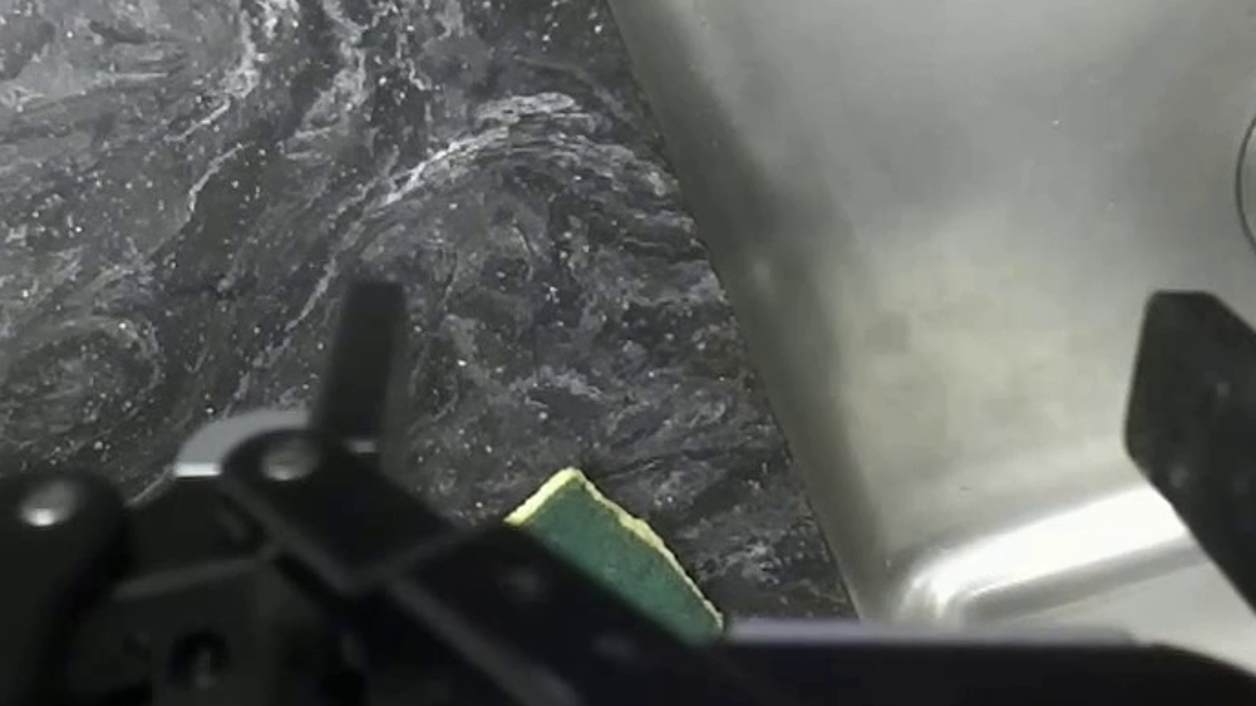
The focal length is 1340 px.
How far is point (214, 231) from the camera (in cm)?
46.8
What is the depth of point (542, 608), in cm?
8.9
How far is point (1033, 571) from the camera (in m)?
0.588
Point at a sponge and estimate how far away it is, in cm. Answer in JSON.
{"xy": [569, 514], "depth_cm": 46.3}
